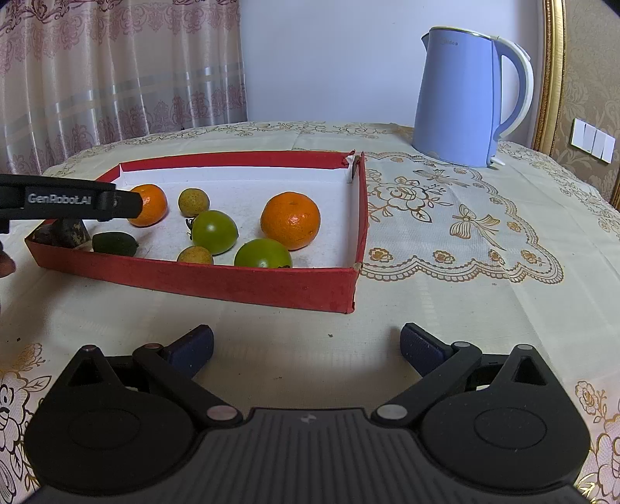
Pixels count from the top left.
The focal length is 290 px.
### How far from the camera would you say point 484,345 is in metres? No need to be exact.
I'd say 0.14 m.

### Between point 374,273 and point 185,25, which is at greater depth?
That's point 185,25.

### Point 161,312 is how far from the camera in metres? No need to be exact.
Estimated at 0.16 m.

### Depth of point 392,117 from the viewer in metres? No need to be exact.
Estimated at 0.96 m.

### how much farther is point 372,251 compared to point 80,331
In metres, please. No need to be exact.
Looks like 0.07 m.

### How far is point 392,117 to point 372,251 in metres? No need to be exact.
About 0.95 m, straight-line.

